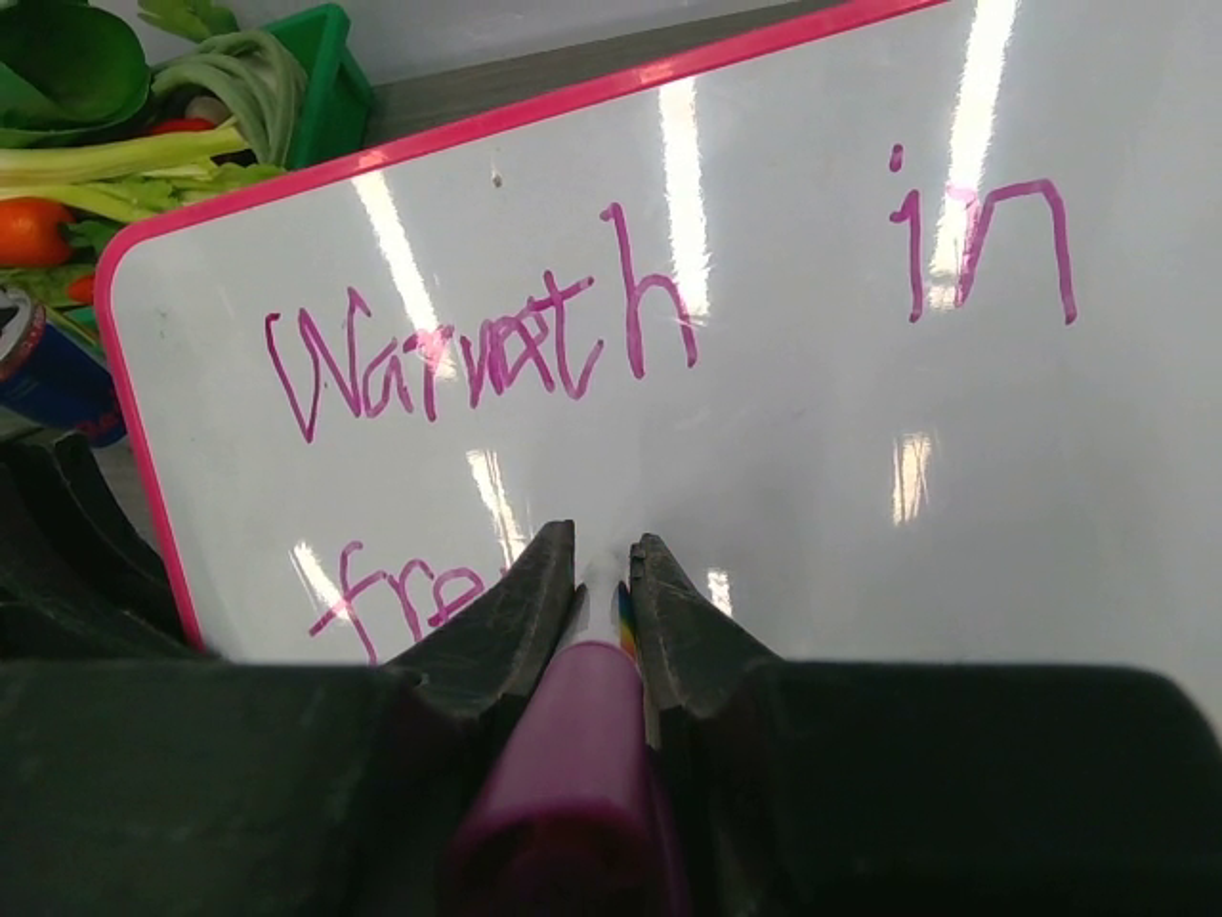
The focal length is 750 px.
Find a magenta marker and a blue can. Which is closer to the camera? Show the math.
Magenta marker: at (566, 831), depth ≈ 6.0 cm
Blue can: at (52, 383), depth ≈ 34.5 cm
Comparison: 6.0 < 34.5
Closer to the camera: magenta marker
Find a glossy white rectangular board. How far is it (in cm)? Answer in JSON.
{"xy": [982, 478], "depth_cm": 17.6}
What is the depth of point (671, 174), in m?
0.184
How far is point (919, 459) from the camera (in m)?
0.179
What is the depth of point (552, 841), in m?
0.060
